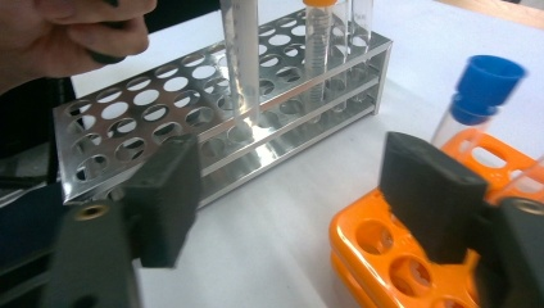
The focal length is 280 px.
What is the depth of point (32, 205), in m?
0.302
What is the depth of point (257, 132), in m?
0.209
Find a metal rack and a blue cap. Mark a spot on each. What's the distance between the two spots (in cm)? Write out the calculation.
Metal rack: at (114, 125), depth ~ 18.7 cm
Blue cap: at (492, 76), depth ~ 8.5 cm
Difference across the image ~ 17.4 cm
Depth difference = 18.7 - 8.5 = 10.2 cm
Total distance = sqrt(difference across the image**2 + depth difference**2) = sqrt(17.4**2 + 10.2**2) = 20.2 cm
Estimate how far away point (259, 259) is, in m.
0.188
